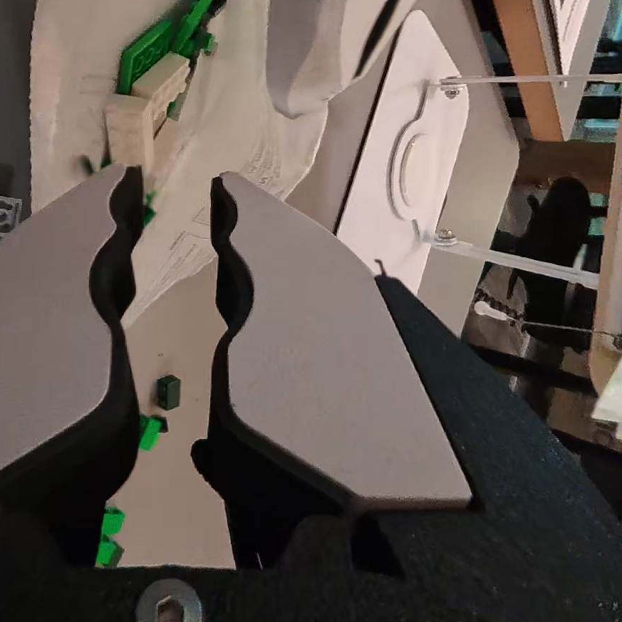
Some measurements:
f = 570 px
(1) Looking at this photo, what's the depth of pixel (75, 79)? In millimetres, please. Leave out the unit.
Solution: 165
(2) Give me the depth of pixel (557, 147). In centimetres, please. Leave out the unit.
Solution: 287.8
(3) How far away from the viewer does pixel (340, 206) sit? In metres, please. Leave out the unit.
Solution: 0.438
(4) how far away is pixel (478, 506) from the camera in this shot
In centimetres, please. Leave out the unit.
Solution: 7.2
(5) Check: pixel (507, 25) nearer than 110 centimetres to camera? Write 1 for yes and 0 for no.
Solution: 1
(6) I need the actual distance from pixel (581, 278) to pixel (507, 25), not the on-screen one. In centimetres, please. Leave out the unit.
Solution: 26.2
